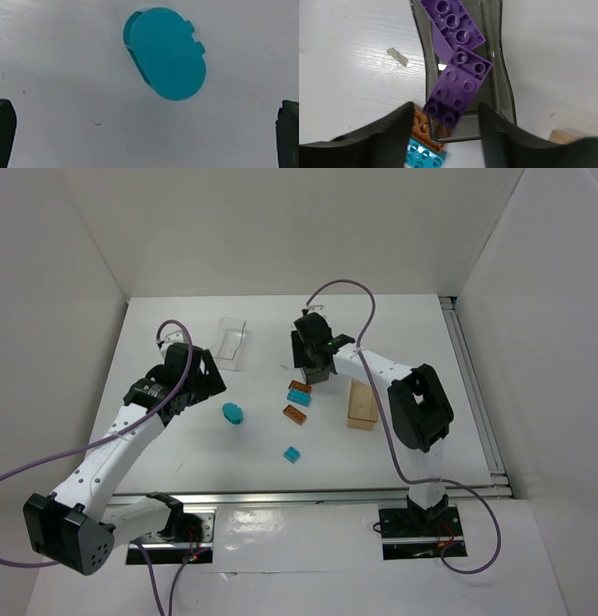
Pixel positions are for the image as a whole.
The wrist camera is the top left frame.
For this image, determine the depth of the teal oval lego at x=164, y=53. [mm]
297 mm.
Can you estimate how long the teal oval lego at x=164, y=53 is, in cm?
6.3 cm.
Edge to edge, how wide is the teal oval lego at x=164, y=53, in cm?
4.1 cm.
